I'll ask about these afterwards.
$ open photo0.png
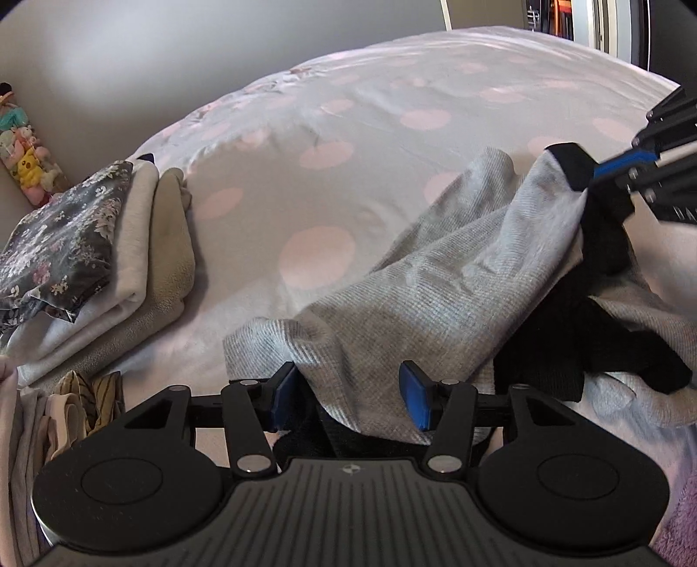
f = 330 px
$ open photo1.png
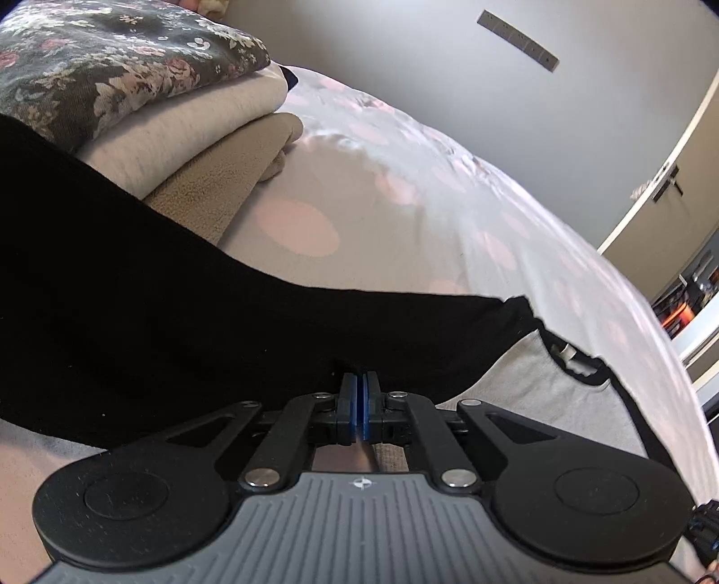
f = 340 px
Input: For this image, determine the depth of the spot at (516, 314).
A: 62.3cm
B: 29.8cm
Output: B
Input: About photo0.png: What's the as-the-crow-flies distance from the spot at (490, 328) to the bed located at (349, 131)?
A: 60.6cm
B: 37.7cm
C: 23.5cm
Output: B
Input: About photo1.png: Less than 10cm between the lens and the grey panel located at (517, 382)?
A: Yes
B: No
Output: B
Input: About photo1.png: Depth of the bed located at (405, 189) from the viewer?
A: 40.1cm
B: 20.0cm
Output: A
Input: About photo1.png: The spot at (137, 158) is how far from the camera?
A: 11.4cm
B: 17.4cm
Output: A
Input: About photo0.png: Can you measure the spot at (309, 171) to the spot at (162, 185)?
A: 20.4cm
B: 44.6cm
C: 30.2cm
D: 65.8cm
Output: A
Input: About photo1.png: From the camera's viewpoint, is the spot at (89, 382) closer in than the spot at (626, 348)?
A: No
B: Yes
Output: B
